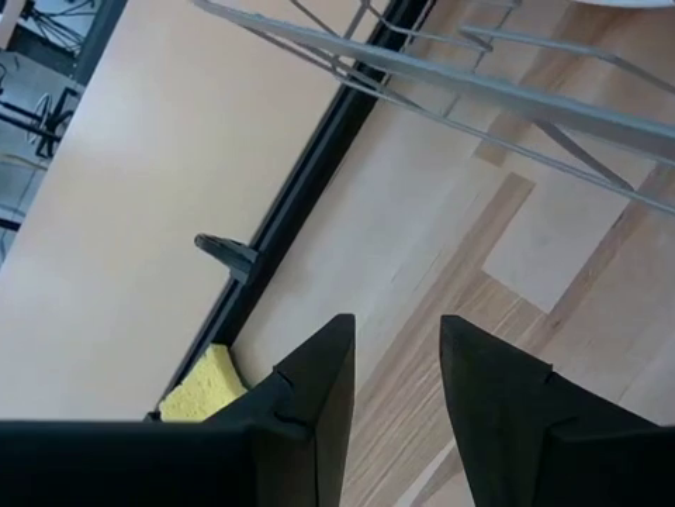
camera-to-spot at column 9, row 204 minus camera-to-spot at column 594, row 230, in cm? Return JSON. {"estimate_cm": 240.8}
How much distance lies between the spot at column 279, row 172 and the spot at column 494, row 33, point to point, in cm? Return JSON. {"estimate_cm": 20.2}
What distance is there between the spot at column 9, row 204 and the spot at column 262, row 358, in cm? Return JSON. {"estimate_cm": 291.8}
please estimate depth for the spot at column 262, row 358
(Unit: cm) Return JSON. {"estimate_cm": 33.7}
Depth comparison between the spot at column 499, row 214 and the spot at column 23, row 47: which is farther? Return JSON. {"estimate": "spot at column 23, row 47"}
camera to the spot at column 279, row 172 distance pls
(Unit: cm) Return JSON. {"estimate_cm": 39.6}
